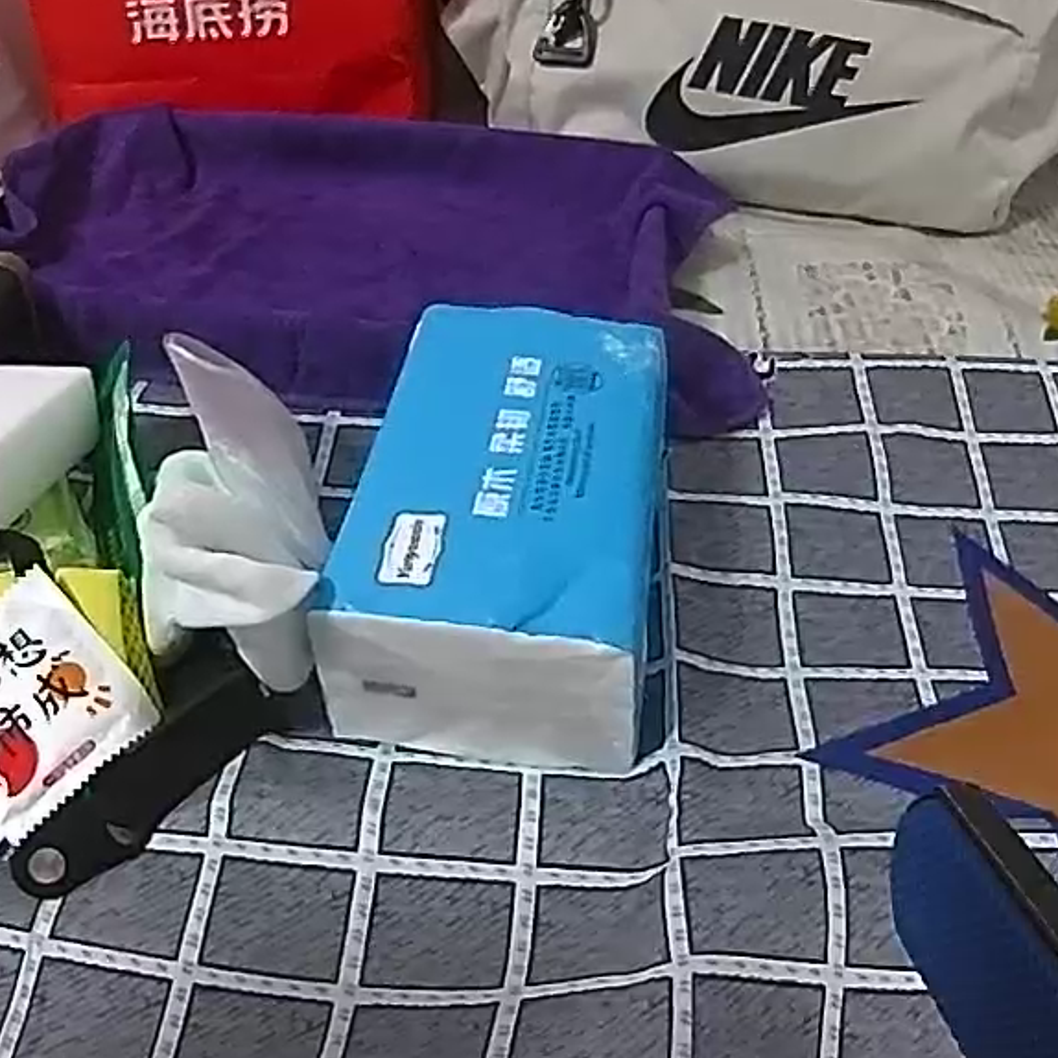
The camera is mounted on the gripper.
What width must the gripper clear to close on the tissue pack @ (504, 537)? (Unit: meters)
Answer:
Roughly 0.092 meters
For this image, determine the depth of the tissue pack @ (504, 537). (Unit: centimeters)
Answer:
Roughly 30.9 centimeters
